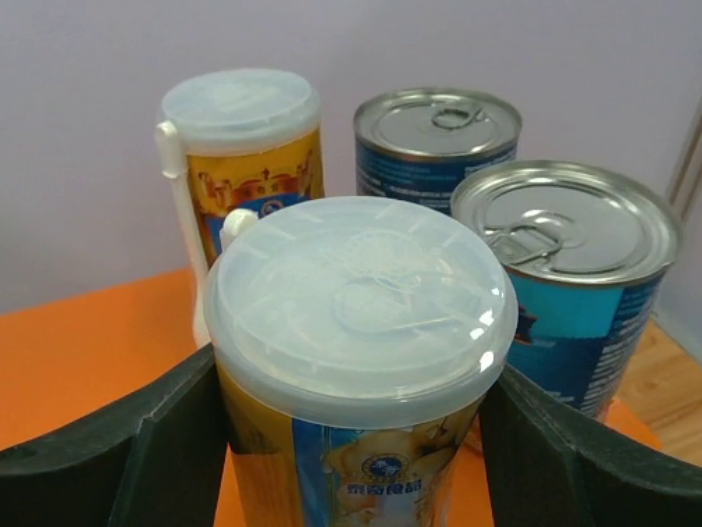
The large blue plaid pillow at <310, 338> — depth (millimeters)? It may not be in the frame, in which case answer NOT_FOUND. NOT_FOUND
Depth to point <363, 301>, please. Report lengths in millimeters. around 111 millimeters
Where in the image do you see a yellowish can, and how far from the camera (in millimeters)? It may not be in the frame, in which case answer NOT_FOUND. <360, 317>, 107 millimeters
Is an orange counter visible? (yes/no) yes
